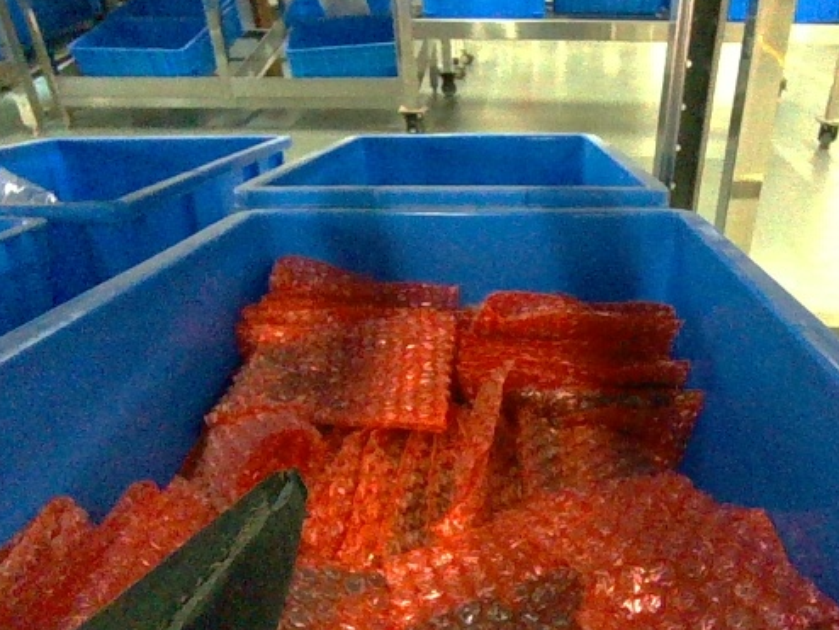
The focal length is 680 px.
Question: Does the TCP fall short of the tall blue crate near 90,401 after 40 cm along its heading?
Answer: No

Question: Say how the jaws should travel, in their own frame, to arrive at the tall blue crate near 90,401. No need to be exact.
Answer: Left by 21 cm, down by 11 cm and forward by 18 cm

